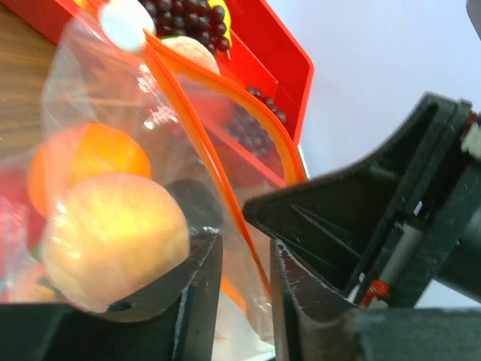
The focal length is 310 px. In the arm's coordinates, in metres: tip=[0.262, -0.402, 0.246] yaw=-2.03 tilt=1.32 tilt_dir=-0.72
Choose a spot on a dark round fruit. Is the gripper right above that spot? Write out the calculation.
Dark round fruit: at (217, 14)
Spot straight below the gripper: (81, 282)
Offset right in the picture: about 0.079 m
Offset up in the picture: about 0.355 m
Picture right, in the arm's axes = (cos(yaw), sin(yaw)) = (cos(-2.03), sin(-2.03)) = (-0.443, -0.896)
Picture up, in the arm's axes = (-sin(yaw), cos(yaw)) = (0.896, -0.443)
Move = offset right * picture right + offset up * picture up = 0.079 * (-0.443, -0.896) + 0.355 * (0.896, -0.443) = (0.283, -0.228) m
Goal = tip + move = (0.262, -0.402) + (0.283, -0.228) = (0.545, -0.630) m
Distance to move = sqrt(0.283^2 + (-0.228)^2) = 0.363 m
Lined up (within 0.02 m)? 0.363 >= 0.02, so no
